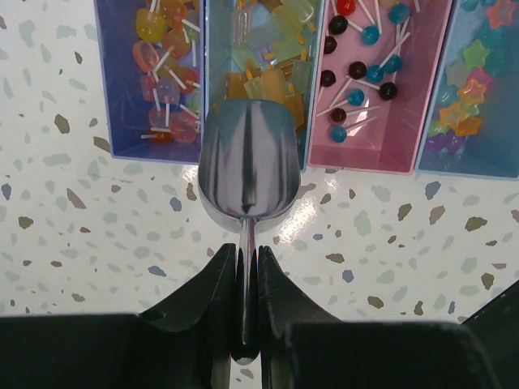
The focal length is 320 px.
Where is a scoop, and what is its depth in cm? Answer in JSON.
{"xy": [249, 178], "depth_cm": 13.2}
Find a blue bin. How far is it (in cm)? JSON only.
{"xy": [489, 156], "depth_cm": 24.4}
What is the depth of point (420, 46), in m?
0.22
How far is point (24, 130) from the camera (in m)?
0.31
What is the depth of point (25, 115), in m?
0.31
